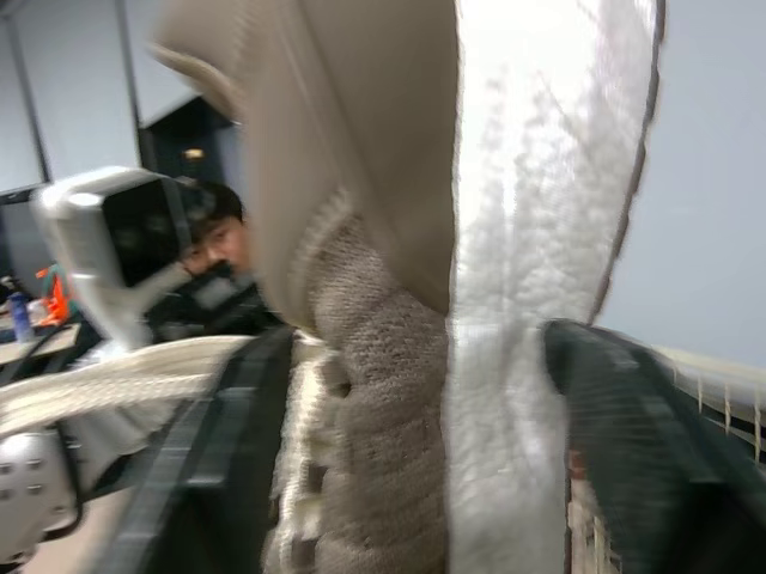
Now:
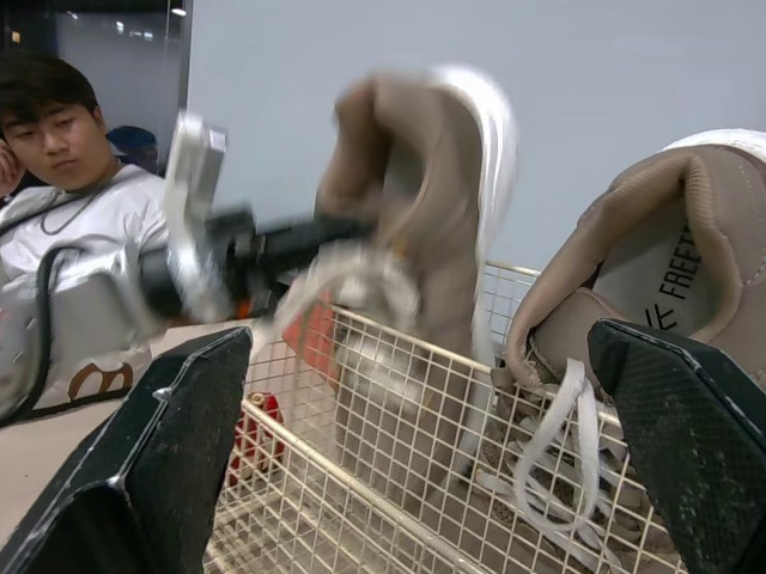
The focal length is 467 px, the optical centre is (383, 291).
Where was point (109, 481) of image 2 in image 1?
on the gripper
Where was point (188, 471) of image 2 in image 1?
on the gripper
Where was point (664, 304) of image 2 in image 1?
out of view
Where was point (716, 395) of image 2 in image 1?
on the gripper
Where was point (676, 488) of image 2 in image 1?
on the gripper
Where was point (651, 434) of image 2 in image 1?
on the gripper
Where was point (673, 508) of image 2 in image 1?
on the gripper
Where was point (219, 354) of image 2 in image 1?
on the gripper
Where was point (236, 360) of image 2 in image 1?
on the gripper
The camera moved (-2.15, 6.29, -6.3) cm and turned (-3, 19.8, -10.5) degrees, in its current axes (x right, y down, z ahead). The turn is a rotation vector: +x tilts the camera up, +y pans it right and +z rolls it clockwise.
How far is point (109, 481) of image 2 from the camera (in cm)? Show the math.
In image 1: it moves with the camera, so can't triangulate
Depth ≈ 5.6 cm
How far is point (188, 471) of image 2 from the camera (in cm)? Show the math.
In image 1: it moves with the camera, so can't triangulate
Depth ≈ 6.8 cm
